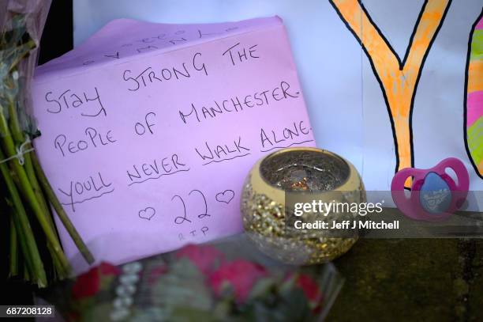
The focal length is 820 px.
Q: How wide must the gripper open to fit around the pink paper note? No need to be exact.
A: roughly 7 inches
Q: How wide is the red flower seen at x=237, y=278 from the gripper's point of view? No need to be exact.
A: roughly 1 inch
Q: Checking: how far is the green stem seen at x=34, y=183 from the red flower seen at x=237, y=278? No need to be exact.
A: roughly 6 inches
Q: Along whichever side is longest, how long is the purple pacifier? No need to be exact.
A: roughly 2 inches
